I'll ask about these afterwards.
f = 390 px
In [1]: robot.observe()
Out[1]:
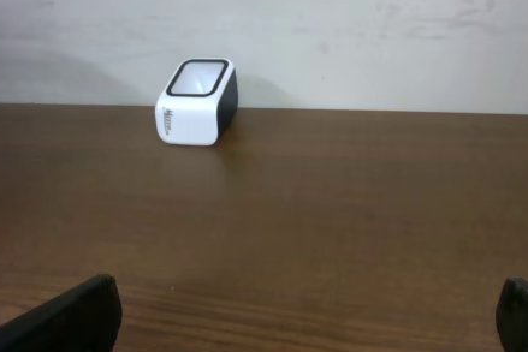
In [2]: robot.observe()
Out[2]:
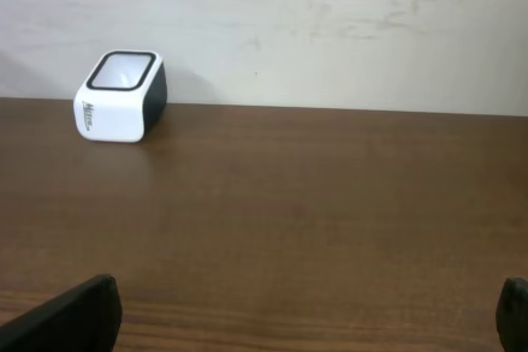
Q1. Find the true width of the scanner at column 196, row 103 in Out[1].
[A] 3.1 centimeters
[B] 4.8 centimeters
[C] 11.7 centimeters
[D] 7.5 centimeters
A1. [C] 11.7 centimeters

